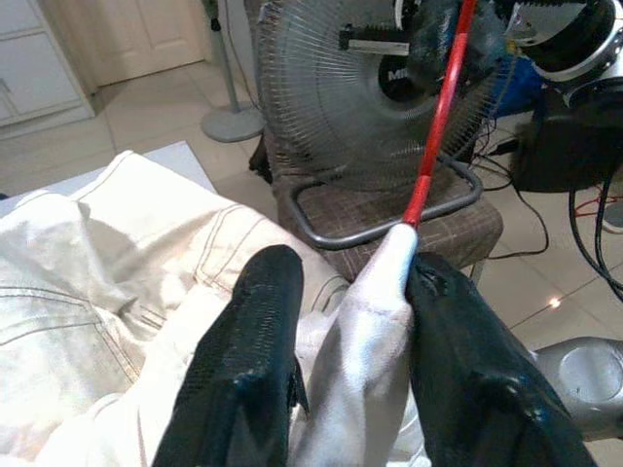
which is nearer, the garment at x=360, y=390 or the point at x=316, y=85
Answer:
The garment at x=360, y=390
